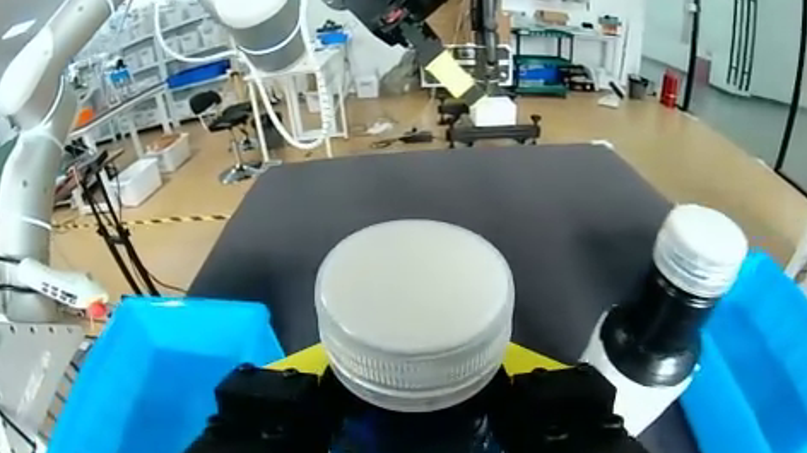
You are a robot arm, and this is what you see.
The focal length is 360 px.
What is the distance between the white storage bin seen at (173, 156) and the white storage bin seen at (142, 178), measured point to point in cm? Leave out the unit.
45.4
